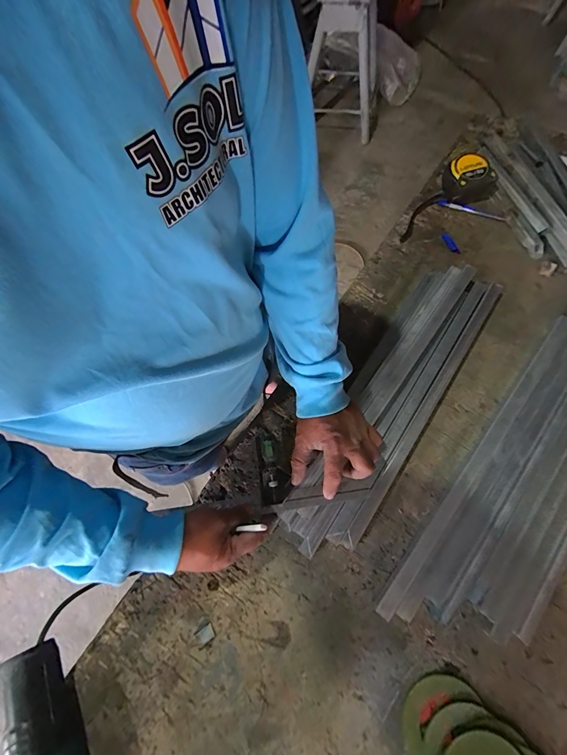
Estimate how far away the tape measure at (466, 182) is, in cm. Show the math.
Edge pixels: (441, 179), (497, 179)
Physical size ≈ 11.6 cm
Size in pixels = 497 - 441 = 56 px
Focal length ≈ 320 px
Distance = focal length * physical size / size in pixels = 320 * 11.6 / 56 = 66.3 cm
